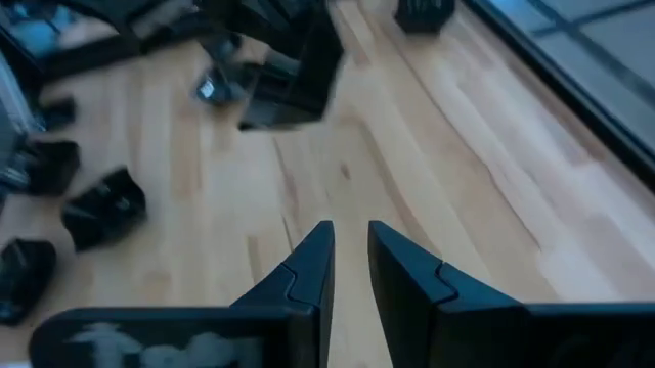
Query: How far away does the surface at (x=89, y=102) sit from the point where this was shot?
Result: That's 0.544 metres.
Query: Is the surface at (x=632, y=150) nearer the camera than the surface at (x=399, y=301) is? Return a boolean.
Result: false
Query: Depth of the surface at (x=513, y=127) from the viewer?
Result: About 0.392 metres.
Query: Which lies at a shorter distance from the camera: the surface at (x=68, y=58) or the surface at (x=346, y=158)?
Result: The closer one is the surface at (x=346, y=158).
Query: Give the depth of the surface at (x=455, y=351) relative to the camera.
Result: Looks like 0.055 metres.
Query: How far is the surface at (x=513, y=127) away from the surface at (x=455, y=351)?
Result: About 0.402 metres, straight-line.
Query: How far are the surface at (x=89, y=102) and the surface at (x=346, y=158) from each other?
Result: The distance is about 0.449 metres.
